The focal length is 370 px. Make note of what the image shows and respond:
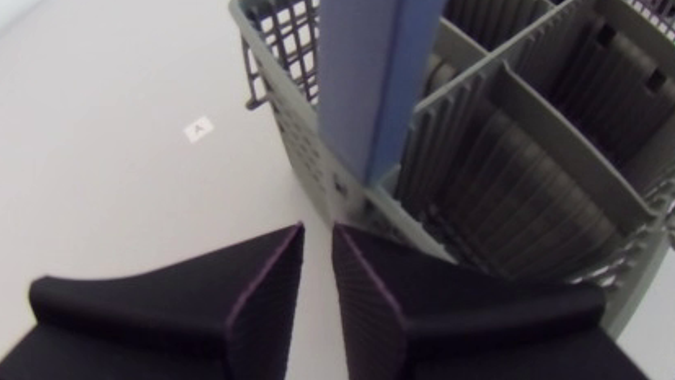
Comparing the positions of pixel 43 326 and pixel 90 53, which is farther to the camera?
pixel 90 53

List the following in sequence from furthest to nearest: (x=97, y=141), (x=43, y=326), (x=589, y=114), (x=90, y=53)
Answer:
(x=90, y=53) → (x=97, y=141) → (x=589, y=114) → (x=43, y=326)

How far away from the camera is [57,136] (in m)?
0.237

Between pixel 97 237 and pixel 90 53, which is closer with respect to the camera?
pixel 97 237

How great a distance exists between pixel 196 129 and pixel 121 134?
0.062 m

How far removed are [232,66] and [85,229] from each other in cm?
15.9

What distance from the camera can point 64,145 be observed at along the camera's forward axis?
233 millimetres

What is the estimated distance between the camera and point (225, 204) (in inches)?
8.26

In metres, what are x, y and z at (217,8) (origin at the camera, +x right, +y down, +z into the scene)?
(-0.107, -0.159, 0.288)

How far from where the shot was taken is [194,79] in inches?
9.93

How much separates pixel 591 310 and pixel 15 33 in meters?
0.572

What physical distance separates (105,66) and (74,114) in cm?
5.4

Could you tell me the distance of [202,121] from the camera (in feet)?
0.773

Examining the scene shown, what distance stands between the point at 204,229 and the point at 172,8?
0.743 ft

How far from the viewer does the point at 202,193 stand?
213mm

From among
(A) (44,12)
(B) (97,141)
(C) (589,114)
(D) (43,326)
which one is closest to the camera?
(D) (43,326)

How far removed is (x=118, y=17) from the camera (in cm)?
29.6

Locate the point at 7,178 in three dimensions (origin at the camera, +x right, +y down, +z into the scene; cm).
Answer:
(-27.9, 0.3, 22.2)

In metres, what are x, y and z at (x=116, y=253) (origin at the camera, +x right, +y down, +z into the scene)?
(-0.134, 0.044, 0.197)

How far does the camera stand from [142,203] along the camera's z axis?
211 mm

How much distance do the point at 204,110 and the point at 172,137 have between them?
0.098 ft

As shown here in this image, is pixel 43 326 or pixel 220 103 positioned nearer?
pixel 43 326

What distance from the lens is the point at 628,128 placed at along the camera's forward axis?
0.190 meters
